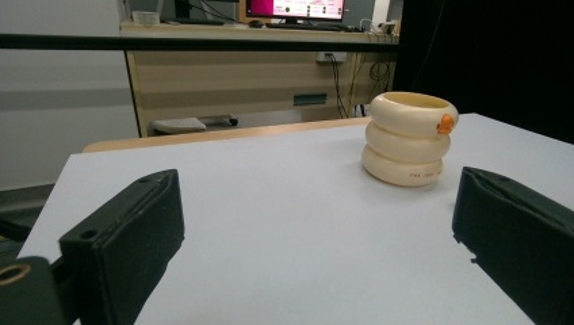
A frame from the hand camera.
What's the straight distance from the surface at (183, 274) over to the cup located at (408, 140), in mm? 269 millimeters
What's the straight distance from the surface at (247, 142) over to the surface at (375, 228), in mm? 253 millimeters
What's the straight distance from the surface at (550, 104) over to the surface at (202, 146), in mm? 1416 millimeters
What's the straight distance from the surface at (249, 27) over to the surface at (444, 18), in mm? 933 millimeters
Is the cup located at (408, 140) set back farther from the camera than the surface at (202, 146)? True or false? false
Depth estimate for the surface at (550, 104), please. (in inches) 46.4 inches
